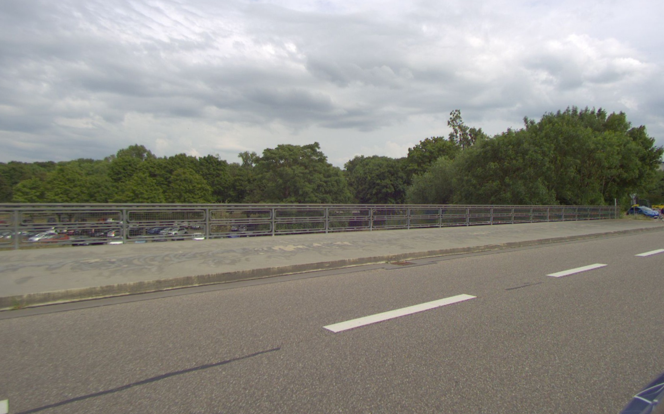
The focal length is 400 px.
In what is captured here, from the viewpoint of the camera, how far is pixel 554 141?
2879 centimetres

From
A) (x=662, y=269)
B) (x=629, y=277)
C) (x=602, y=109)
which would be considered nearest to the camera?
(x=629, y=277)

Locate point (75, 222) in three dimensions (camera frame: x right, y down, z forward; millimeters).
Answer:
(-6323, 358, 9763)

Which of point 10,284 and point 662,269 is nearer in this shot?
point 10,284

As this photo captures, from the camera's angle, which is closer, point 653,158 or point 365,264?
point 365,264

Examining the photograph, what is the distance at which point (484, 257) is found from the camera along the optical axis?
36.6 feet

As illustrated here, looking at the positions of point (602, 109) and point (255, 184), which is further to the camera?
point (255, 184)

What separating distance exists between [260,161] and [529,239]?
51.5 meters

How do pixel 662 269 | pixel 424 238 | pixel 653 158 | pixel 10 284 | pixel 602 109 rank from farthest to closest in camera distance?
pixel 602 109 > pixel 653 158 > pixel 424 238 > pixel 662 269 > pixel 10 284

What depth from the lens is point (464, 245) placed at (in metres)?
12.2

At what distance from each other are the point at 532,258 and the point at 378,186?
205ft

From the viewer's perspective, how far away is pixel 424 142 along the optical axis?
7852 cm

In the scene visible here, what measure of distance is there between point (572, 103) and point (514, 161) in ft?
47.4

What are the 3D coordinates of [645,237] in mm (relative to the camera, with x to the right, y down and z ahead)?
(13849, 1285, 17853)

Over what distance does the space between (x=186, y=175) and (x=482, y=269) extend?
69.7 metres

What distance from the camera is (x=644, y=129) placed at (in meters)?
33.3

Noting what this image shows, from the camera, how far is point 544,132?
29.2 meters

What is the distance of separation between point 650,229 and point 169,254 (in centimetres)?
2533

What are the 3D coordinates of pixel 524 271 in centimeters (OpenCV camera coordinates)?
(419, 135, 876)

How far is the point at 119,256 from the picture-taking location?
8.78 m

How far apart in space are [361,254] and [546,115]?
27.7 metres

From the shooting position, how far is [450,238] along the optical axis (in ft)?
46.5

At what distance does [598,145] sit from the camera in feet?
95.7
